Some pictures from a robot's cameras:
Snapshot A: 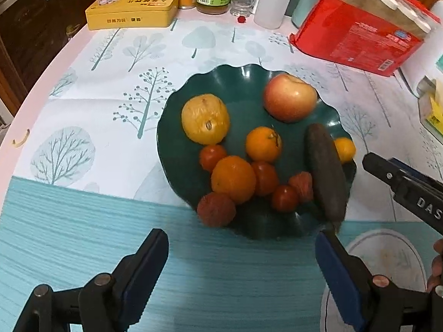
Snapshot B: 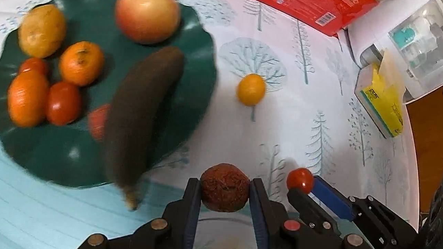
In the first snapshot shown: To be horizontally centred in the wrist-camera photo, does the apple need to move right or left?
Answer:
left
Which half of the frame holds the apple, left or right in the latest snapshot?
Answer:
left
